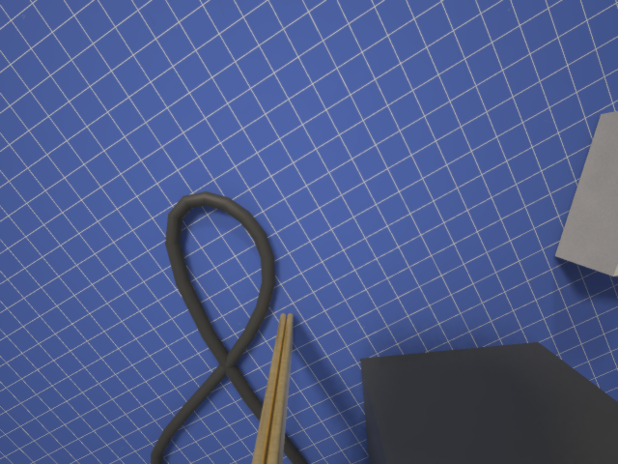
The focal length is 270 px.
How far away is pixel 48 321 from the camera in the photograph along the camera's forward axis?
148mm

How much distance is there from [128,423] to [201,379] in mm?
57

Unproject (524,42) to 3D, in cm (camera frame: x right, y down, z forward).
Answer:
(9.3, -8.2, 11.5)

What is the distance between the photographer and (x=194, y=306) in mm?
138

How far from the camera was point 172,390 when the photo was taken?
15.7 cm

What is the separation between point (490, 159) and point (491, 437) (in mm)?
116

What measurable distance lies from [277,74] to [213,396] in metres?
0.177

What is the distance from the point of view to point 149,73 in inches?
4.72

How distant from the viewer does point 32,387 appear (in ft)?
0.517

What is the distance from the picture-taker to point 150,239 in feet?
0.449

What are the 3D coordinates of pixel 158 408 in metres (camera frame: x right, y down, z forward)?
(-0.090, 0.106, 0.160)

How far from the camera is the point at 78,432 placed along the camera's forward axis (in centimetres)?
16.5

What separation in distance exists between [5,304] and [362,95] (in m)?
0.217

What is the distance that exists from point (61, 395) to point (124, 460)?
0.057 meters

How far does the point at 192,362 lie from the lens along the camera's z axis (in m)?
0.153

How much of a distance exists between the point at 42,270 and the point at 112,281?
0.037m

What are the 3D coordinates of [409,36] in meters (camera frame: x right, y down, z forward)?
(0.044, -0.085, 0.115)

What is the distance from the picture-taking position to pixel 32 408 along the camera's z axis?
6.34 inches
